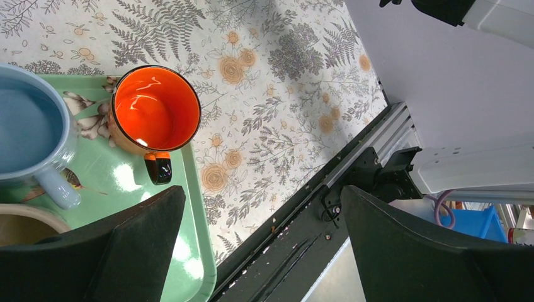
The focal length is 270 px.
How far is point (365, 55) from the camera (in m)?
0.649
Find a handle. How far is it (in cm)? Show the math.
Location: (156, 160)
Opposite edges: (156, 152), (160, 184)
Apparent size = sqrt((160 - 156)^2 + (184 - 152)^2) = 32 px
True size ≈ 3.4 cm
Distance = focal length * true size / apparent size = 270 * 3.4 / 32 = 28.7 cm
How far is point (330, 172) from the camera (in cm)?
54.3
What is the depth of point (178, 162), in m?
0.365
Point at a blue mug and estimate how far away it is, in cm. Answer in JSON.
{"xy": [38, 124], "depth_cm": 27.7}
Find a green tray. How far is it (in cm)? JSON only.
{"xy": [110, 179], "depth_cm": 31.6}
